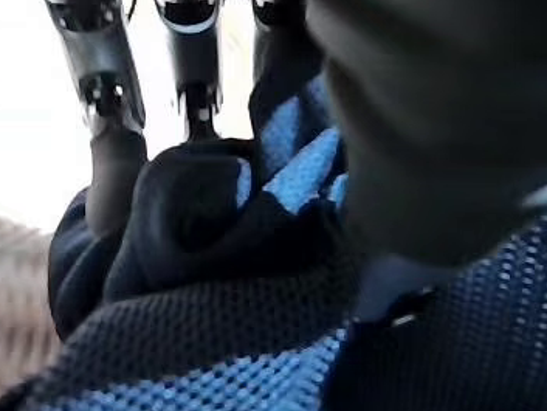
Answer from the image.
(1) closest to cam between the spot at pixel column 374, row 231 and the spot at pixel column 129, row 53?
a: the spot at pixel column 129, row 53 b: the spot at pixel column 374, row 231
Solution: b: the spot at pixel column 374, row 231
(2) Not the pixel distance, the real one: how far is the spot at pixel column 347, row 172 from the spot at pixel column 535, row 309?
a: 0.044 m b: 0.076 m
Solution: a: 0.044 m
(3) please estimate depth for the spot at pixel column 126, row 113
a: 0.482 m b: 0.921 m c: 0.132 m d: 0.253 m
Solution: c: 0.132 m
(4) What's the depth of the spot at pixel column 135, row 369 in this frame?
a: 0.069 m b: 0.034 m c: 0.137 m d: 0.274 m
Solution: a: 0.069 m
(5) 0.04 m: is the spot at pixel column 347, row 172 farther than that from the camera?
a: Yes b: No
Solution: a: Yes
